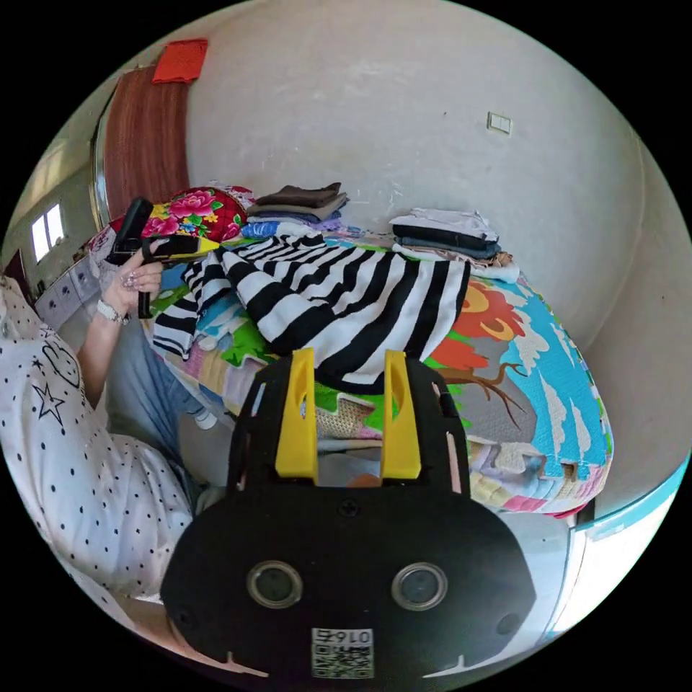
> In this photo, does the spot at 499,442 lie less than 50 cm from the point the shot was taken from? True or false?
True.
> In this photo, does the spot at 247,223 lie less than 60 cm from the point the shot was taken from? True or false?
False.
> In this photo, does the spot at 288,417 lie less than 10 cm from the point the shot was taken from? True or false?
True.
> In this photo, does the spot at 501,448 lie less than 60 cm from the point the shot was taken from? True or false?
True.
